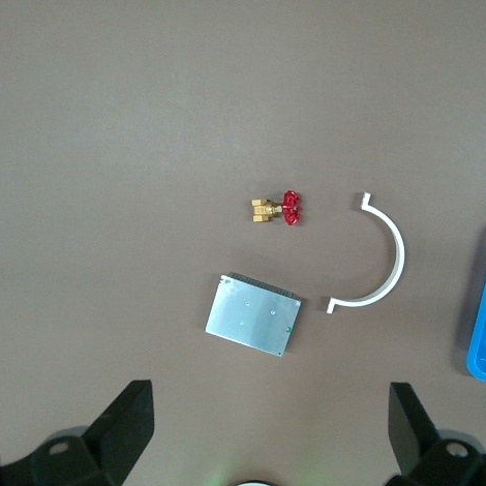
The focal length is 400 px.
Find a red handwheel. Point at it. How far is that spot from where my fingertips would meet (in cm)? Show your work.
Where the fingertips would meet: at (270, 404), depth ≈ 16.4 cm
Red handwheel: at (291, 199), depth ≈ 59.7 cm
Ahead = object depth - fingertip depth = 59.7 - 16.4 = 43.3 cm
Right of the fingertips ≈ 0.3 cm
Down from the fingertips ≈ -14.2 cm
Straight-line distance = √(ahead² + right² + down²) = √(43.3² + 0.3² + (-14.2)²) = 45.6 cm
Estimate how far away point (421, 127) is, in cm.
60.9
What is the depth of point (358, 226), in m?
0.638
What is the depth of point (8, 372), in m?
0.703
